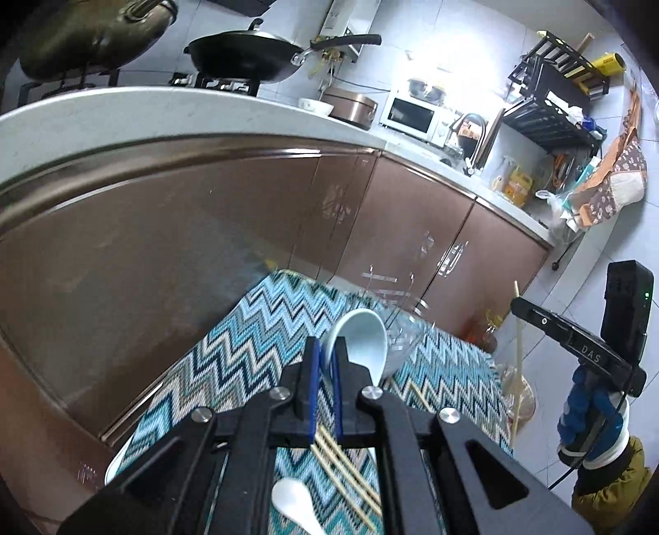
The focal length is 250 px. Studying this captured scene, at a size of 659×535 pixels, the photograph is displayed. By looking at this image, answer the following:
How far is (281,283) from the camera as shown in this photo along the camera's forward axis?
52.4 cm

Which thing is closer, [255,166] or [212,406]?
[212,406]

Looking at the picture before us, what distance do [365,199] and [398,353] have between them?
86.7 centimetres

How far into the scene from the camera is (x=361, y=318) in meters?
0.13

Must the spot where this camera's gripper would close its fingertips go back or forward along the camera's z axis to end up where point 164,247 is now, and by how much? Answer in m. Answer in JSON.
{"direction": "forward", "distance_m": 0.101}

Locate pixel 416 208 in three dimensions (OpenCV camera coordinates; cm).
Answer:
(38.8, -29.6, 100.8)

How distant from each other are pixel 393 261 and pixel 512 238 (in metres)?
0.58

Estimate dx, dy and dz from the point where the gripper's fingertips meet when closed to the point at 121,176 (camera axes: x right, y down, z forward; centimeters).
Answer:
(-16.5, -11.6, 1.2)

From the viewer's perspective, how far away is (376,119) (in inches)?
53.28

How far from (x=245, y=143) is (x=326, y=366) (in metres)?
0.28

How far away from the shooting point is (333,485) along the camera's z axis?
0.23m

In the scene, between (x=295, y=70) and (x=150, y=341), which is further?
(x=295, y=70)

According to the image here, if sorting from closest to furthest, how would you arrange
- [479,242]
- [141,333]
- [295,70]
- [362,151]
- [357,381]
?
[357,381] → [141,333] → [295,70] → [362,151] → [479,242]

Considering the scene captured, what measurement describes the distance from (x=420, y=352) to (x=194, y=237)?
0.46 metres

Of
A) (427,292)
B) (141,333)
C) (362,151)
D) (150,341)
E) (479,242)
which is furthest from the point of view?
(427,292)

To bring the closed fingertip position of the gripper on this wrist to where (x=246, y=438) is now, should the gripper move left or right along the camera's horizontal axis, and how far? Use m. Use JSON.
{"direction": "left", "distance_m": 0.021}

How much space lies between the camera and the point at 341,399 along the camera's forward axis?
0.08 m

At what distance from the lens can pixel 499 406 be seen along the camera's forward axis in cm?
38.9

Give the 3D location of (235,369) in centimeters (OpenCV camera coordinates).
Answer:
(-13.1, 13.5, 33.6)

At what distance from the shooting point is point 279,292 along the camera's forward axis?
50.4 centimetres

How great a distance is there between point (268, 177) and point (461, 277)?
100.5 cm

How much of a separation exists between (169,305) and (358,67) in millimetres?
1702

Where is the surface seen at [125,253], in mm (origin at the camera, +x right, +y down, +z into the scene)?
(-188, -23, 183)

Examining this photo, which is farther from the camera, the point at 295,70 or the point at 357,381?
the point at 295,70

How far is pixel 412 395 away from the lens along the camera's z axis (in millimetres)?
386

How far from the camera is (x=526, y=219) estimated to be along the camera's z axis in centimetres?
80.4

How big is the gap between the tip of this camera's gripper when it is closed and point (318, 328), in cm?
33.7
